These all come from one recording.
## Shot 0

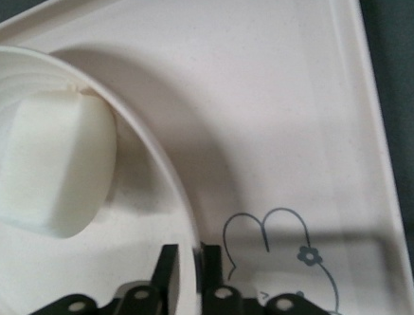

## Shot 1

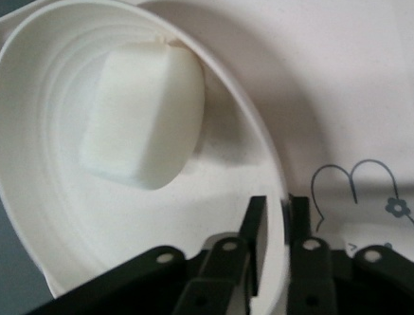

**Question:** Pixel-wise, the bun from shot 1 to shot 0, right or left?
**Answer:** left

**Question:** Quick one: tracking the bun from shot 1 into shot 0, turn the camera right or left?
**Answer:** left

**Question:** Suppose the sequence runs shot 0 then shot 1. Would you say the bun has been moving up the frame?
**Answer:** yes

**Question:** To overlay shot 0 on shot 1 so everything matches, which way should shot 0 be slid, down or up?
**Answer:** up

